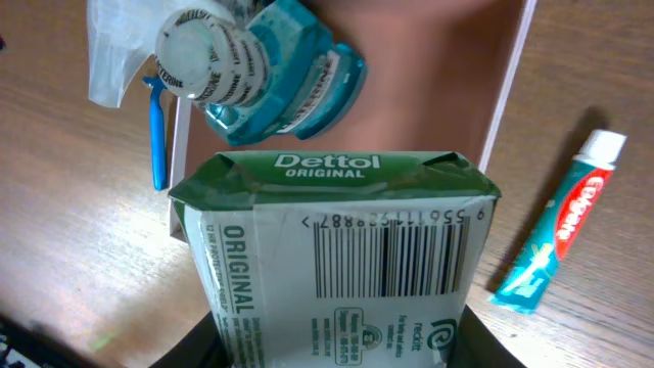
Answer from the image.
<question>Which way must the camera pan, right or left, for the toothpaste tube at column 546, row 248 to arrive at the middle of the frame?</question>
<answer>Right.</answer>
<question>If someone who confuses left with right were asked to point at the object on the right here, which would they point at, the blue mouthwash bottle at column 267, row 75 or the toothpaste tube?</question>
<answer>The blue mouthwash bottle.</answer>
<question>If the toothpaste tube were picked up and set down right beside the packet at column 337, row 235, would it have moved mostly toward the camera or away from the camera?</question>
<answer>Toward the camera.</answer>
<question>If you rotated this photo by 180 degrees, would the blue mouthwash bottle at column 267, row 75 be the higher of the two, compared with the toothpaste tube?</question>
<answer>No.</answer>
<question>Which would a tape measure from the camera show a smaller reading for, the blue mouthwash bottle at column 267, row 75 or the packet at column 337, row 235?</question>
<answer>The packet.</answer>
